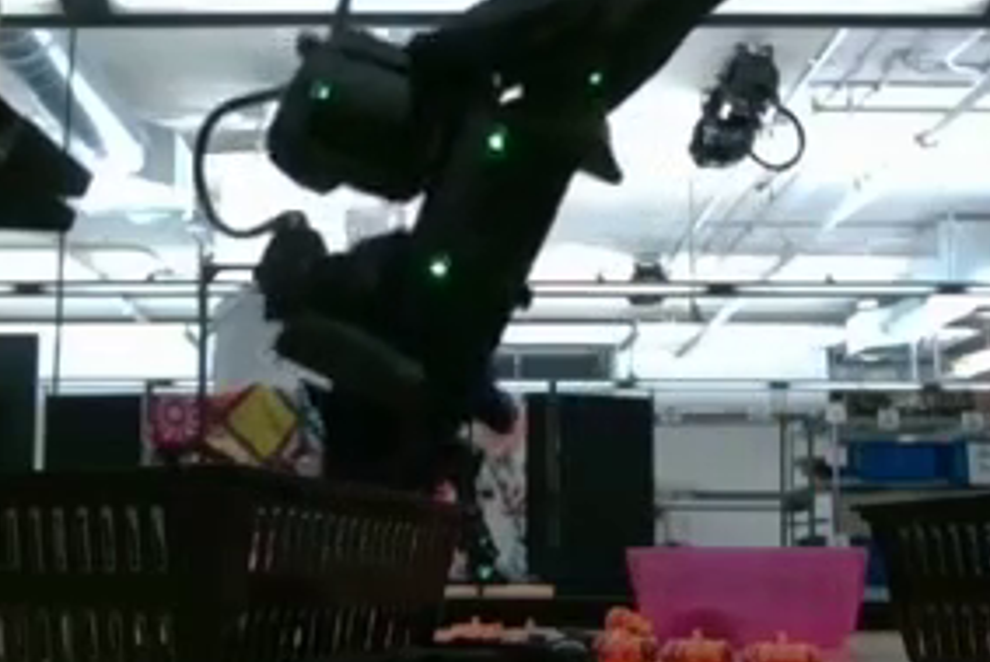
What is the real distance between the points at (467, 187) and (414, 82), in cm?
5.9
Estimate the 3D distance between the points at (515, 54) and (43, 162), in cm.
20.4
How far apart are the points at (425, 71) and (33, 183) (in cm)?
17.5
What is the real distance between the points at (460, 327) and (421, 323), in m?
0.017
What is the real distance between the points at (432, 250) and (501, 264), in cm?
3.1
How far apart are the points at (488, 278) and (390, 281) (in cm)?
4.6
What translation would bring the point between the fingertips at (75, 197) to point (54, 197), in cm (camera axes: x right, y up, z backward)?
-1.3, 0.2, -1.1
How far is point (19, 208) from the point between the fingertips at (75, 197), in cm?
2.6
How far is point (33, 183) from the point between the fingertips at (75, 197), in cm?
3.1
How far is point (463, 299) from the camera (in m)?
0.489
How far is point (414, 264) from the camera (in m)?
0.494
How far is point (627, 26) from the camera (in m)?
0.474
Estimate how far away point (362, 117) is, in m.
0.503
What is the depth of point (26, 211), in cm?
50.3
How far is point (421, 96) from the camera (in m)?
0.502
